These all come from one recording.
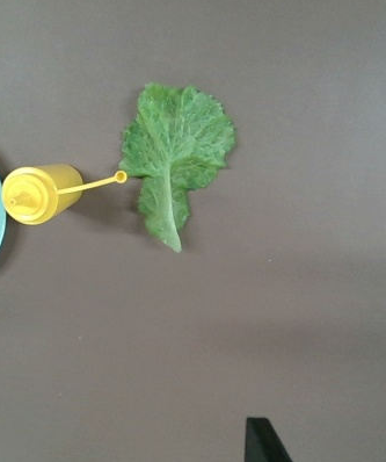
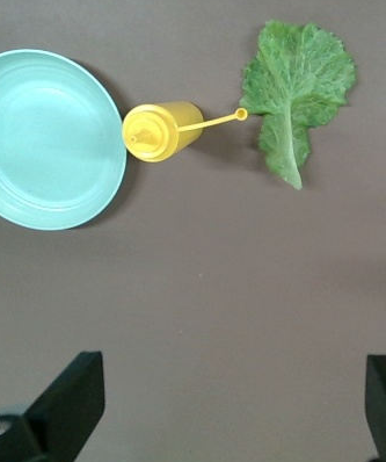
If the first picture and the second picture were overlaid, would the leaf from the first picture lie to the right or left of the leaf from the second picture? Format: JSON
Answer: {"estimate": "left"}
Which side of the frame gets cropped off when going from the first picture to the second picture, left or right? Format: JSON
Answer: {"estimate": "right"}
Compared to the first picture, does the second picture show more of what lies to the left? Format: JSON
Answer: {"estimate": "yes"}
